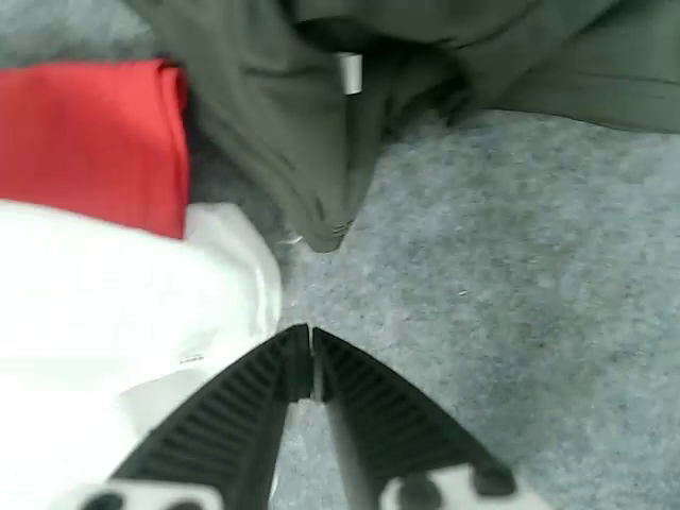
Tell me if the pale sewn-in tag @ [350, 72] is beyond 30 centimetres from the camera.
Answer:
Nope
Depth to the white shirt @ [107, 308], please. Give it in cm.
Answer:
15.2 centimetres
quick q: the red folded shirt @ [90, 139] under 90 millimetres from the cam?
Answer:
Nope
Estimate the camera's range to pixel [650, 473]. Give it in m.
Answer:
0.255 metres
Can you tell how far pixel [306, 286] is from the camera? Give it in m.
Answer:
0.231 metres
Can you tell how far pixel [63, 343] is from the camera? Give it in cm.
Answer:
14.7 centimetres
